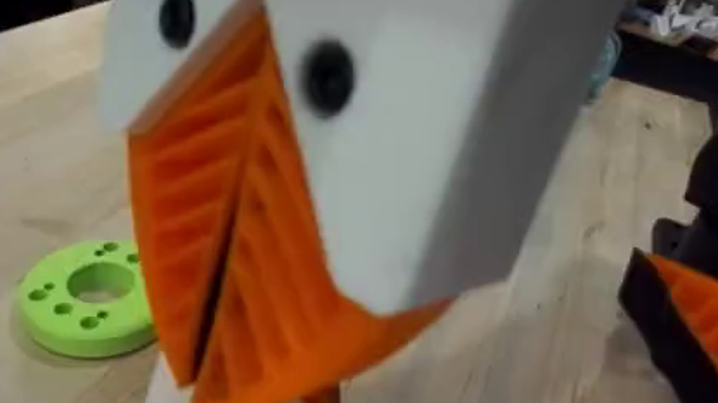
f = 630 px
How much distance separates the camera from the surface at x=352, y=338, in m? 0.11 m from the camera.
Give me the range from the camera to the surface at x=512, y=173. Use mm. Estimated at 93 mm.
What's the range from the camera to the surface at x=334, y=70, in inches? That's 4 in.
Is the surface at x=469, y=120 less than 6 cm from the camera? No.
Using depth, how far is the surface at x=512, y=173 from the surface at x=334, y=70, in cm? roughly 3 cm
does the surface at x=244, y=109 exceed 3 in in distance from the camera Yes.
